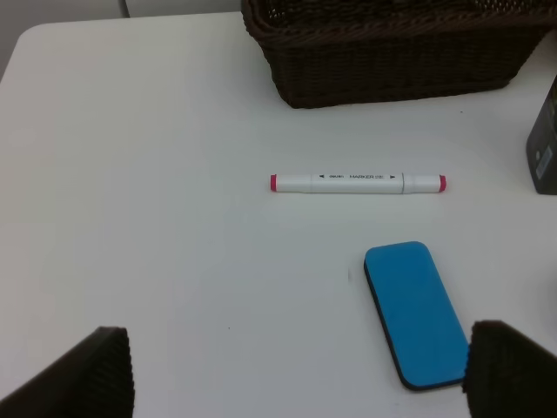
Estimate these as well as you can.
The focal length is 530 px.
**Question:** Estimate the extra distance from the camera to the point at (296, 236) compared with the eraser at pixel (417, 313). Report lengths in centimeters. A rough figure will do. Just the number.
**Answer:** 6

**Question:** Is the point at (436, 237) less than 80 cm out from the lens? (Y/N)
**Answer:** Y

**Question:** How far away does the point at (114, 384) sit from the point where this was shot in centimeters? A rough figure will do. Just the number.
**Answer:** 11

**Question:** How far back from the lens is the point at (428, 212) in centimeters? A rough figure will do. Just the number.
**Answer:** 44

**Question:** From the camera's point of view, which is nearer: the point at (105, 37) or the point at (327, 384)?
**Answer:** point at (327, 384)

